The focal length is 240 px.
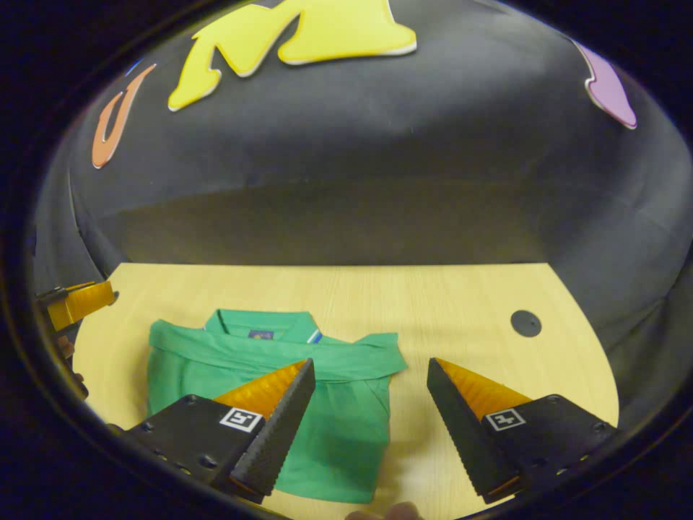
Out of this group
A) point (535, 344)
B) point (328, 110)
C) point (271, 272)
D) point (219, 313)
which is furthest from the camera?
point (271, 272)

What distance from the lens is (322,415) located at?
0.590 feet

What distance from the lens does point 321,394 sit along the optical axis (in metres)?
0.201

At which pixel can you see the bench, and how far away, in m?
(456, 303), 0.295 m

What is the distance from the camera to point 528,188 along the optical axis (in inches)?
8.63

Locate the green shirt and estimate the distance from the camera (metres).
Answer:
[341, 426], 0.169 metres

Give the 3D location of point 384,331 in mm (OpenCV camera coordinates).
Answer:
(46, 101, 271)

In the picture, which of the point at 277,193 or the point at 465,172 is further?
the point at 277,193

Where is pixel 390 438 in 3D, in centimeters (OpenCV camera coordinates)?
(3.6, 19.7, 15.6)

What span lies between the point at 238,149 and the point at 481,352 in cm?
40.5

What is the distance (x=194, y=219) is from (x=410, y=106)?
34.9 centimetres

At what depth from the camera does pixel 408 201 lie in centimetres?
26.7

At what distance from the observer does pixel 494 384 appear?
0.282 feet

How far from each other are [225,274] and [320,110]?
0.342 meters

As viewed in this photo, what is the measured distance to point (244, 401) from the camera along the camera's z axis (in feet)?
0.274

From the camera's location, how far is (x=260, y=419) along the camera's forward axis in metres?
0.066

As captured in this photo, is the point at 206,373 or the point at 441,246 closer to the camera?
the point at 206,373

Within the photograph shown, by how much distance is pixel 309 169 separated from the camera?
9.54 inches

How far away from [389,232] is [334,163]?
132 millimetres
